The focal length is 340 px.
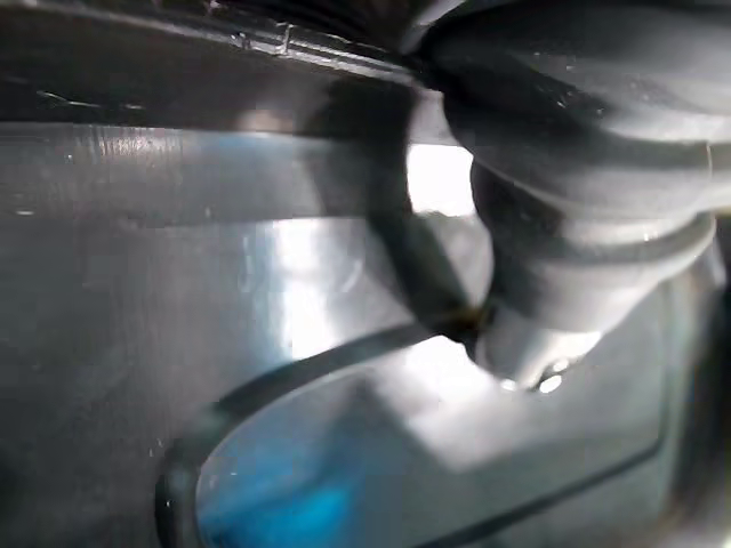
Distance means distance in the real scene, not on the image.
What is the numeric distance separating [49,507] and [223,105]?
0.081 m

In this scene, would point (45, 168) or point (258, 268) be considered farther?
point (258, 268)

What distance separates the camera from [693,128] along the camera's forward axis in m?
0.065

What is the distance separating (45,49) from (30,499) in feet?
0.245

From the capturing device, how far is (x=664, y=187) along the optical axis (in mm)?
61

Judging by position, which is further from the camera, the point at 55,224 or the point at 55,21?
the point at 55,224

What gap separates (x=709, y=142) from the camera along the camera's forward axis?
0.204 feet

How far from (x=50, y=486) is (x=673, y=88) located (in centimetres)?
13.2

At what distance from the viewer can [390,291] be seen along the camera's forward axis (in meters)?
0.122

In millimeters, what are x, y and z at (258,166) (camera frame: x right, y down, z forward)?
(-25, -25, 74)

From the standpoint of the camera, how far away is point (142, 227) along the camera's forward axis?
0.101 metres

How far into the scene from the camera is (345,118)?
0.066 meters

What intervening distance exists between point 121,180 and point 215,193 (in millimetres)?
19

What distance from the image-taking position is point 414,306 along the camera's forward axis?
0.418 ft

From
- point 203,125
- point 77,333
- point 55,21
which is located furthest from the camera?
point 77,333

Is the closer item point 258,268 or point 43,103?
point 43,103

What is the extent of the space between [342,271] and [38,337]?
71mm

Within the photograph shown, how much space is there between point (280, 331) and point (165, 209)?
0.154 feet

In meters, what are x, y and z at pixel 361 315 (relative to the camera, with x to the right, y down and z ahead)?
(-0.005, 0.010, 0.114)

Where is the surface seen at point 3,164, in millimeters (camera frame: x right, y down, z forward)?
(-56, -18, 52)

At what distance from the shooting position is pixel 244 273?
3.95 inches

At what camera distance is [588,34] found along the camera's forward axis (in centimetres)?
6.4

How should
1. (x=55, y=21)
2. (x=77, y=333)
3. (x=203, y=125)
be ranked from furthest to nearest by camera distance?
(x=77, y=333), (x=203, y=125), (x=55, y=21)
